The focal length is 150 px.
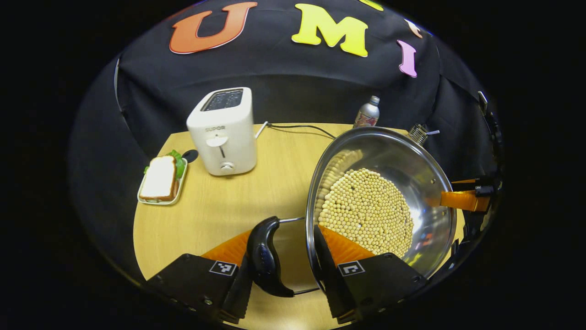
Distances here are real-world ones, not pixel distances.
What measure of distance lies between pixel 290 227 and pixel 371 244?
0.467ft

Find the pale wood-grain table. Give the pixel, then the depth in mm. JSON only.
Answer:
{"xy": [219, 206], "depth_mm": 252}

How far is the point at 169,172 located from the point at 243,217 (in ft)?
0.661

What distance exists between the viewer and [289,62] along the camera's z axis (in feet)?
1.237

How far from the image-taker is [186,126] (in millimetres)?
436

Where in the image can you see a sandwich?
(158, 178)

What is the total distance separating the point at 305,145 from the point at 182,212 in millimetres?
363

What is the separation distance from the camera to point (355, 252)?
83 mm

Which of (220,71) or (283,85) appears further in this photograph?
(283,85)

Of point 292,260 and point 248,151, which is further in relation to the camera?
point 248,151

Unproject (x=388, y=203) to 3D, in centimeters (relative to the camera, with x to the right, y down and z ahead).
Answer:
(15.1, 6.3, 18.7)

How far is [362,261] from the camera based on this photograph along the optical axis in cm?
6.5

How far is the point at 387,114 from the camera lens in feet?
2.019

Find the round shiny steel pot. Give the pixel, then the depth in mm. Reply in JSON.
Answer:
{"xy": [412, 169], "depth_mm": 195}

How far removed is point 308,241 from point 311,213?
0.084 ft

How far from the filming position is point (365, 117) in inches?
13.76

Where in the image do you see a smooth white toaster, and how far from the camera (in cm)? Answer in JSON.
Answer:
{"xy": [223, 131], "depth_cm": 21.2}

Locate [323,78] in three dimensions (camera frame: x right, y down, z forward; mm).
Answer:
(121, -385, 456)

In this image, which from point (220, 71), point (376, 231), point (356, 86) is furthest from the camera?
point (356, 86)

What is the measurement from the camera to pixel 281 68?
1.291ft

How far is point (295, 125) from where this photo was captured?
0.477m
